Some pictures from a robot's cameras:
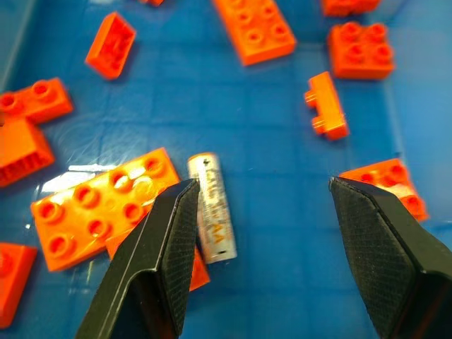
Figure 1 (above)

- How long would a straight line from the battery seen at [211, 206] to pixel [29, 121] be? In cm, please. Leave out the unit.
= 10.2
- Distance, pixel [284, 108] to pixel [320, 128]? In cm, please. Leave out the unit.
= 2.3
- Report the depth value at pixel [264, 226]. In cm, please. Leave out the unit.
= 13.4
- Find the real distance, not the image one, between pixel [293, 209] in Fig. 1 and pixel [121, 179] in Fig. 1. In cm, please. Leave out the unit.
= 8.3
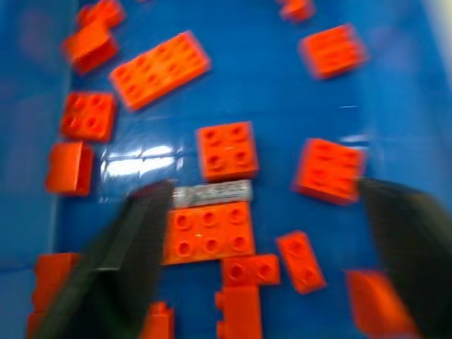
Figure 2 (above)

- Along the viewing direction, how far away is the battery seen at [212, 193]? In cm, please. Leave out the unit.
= 16.3
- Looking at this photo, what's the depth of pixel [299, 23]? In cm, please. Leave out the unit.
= 21.0
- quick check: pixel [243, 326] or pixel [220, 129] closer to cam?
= pixel [243, 326]
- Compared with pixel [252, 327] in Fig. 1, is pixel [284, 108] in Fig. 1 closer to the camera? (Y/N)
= N
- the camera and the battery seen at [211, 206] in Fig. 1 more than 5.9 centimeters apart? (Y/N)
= Y
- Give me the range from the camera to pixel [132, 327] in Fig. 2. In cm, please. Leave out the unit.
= 6.7
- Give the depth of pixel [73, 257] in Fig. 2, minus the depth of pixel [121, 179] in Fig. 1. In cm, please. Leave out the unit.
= 2.3
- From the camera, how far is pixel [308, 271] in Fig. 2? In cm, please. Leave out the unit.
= 15.1
